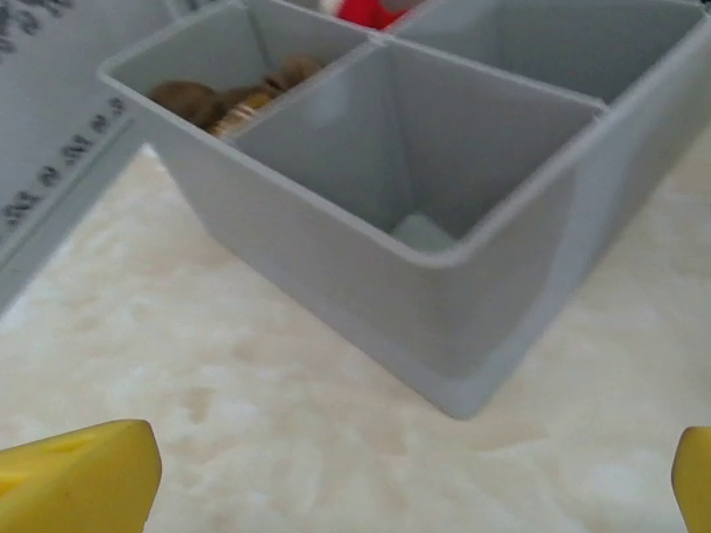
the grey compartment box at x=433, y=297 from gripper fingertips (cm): 3
